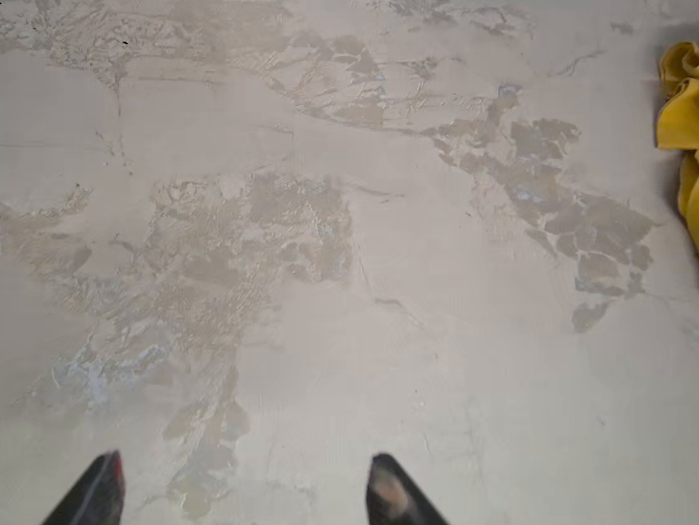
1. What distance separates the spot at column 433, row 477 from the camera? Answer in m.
around 0.261 meters
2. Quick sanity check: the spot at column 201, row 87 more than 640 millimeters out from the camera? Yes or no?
no
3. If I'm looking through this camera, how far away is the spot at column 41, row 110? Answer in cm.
around 28.0 centimeters
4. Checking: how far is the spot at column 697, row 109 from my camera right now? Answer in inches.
around 16.6 inches
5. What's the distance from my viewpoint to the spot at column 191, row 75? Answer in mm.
around 330 millimeters
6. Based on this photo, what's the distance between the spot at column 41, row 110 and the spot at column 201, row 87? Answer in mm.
around 128 millimeters
